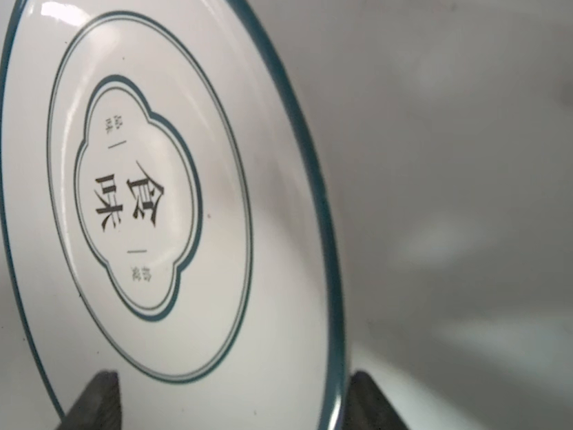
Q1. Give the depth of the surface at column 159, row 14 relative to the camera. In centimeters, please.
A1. The surface at column 159, row 14 appears at a camera distance of 11.9 centimeters.

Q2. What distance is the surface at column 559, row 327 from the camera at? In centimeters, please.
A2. Along the camera's viewing axis, the surface at column 559, row 327 is 8.9 centimeters out.

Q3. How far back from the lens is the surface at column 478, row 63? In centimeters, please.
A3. The camera sees the surface at column 478, row 63 at a depth of 8.3 centimeters.

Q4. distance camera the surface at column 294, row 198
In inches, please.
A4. The distance from the camera to the surface at column 294, row 198 is 4.4 inches.

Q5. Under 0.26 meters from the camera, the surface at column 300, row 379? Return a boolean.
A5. True

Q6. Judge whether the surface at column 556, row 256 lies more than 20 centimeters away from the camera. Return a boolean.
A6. False

